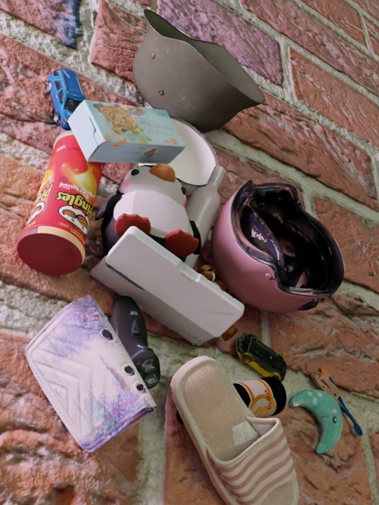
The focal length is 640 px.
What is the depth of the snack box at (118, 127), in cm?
97.9
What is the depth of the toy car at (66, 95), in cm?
105.5
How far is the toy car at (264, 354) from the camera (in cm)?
104.0
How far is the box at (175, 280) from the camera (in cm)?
90.5
